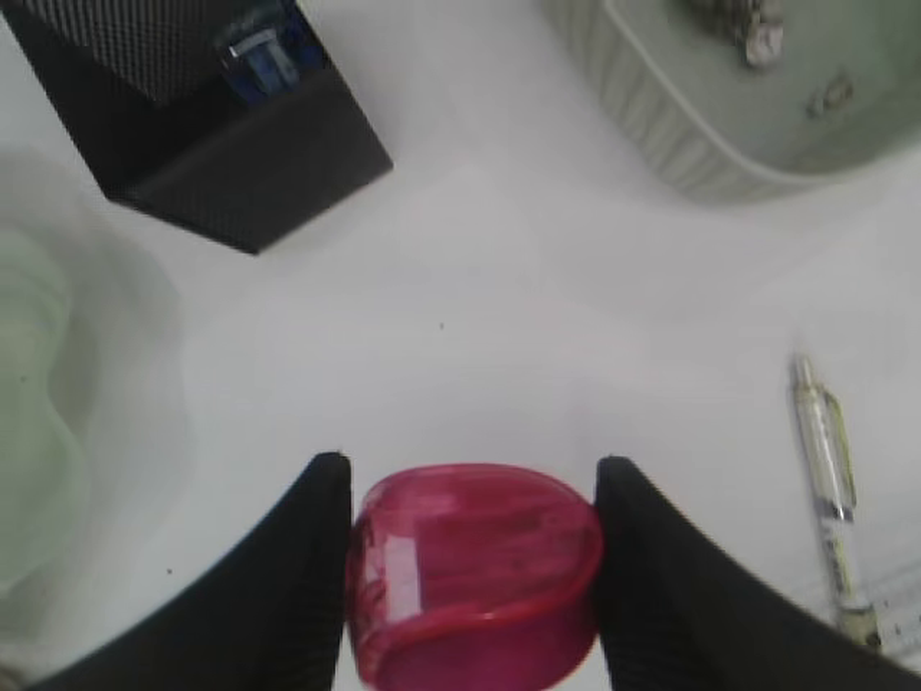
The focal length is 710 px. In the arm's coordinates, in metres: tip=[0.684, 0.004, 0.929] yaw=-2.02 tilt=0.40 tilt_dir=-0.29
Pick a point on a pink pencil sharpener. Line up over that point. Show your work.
Pink pencil sharpener: pixel (475, 560)
Spot straight below the gripper: (475, 509)
Offset right in the image ≈ 0.001 m
Offset up in the image ≈ -0.002 m
Image right, in the arm's axes = (cos(yaw), sin(yaw)) = (cos(-2.02), sin(-2.02)) = (-0.434, -0.901)
Image up, in the arm's axes = (-sin(yaw), cos(yaw)) = (0.901, -0.434)
Move = offset right × image right + offset up × image up = 0.001 × (-0.434, -0.901) + (-0.002) × (0.901, -0.434) = (-0.002, 0.000) m
New position = tip + move = (0.684, 0.004) + (-0.002, 0.000) = (0.682, 0.004) m
Length of the move = √((-0.002)² + 0.000²) = 0.002 m
Lined up before moving (within 0.02 m)? 0.002 < 0.02, so yes
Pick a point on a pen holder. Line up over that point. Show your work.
Pen holder: pixel (235, 159)
Spot straight below the gripper: (475, 509)
Offset right in the image ≈ -0.074 m
Offset up in the image ≈ 0.081 m
Image right, in the arm's axes = (cos(yaw), sin(yaw)) = (cos(-2.02), sin(-2.02)) = (-0.434, -0.901)
Image up, in the arm's axes = (-sin(yaw), cos(yaw)) = (0.901, -0.434)
Move = offset right × image right + offset up × image up = -0.074 × (-0.434, -0.901) + 0.081 × (0.901, -0.434) = (0.105, 0.032) m
New position = tip + move = (0.684, 0.004) + (0.105, 0.032) = (0.789, 0.036) m
Length of the move = √(0.105² + 0.032²) = 0.110 m
Lined up before moving (within 0.02 m)? 0.110 ≥ 0.02, so no
